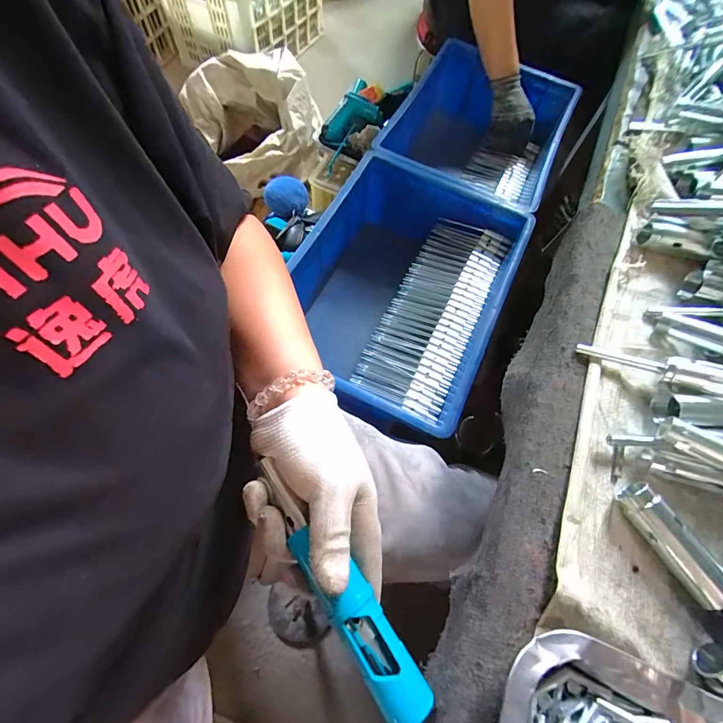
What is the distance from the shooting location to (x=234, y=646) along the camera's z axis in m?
0.66

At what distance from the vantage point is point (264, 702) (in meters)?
0.64

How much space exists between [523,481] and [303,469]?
0.15 m

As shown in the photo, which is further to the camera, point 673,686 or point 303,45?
point 303,45

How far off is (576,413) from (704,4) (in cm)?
71.9

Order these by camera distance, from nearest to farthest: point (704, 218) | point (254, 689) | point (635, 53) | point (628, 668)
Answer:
point (628, 668) → point (704, 218) → point (635, 53) → point (254, 689)

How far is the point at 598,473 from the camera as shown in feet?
0.83

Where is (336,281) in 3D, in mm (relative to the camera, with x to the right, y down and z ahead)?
(-44, -142, 648)

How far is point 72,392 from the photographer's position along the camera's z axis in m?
0.15

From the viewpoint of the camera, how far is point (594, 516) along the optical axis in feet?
0.79

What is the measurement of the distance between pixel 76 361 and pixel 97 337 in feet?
0.04

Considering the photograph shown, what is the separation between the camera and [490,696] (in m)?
0.20

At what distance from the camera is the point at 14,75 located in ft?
0.42

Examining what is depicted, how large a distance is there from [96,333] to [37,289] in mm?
24

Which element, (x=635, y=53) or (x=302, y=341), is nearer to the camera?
(x=302, y=341)

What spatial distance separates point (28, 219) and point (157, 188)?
0.07 metres

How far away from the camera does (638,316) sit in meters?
0.31

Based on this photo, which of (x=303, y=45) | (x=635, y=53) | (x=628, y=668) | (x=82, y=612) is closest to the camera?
(x=82, y=612)

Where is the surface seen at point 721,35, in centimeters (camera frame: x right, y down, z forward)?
(44.8, -40.7, 45.7)

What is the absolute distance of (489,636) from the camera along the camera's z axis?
0.21 m

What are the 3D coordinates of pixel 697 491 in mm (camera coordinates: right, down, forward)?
(231, 89, 253)

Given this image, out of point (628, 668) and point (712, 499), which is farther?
point (712, 499)

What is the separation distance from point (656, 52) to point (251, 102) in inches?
32.61
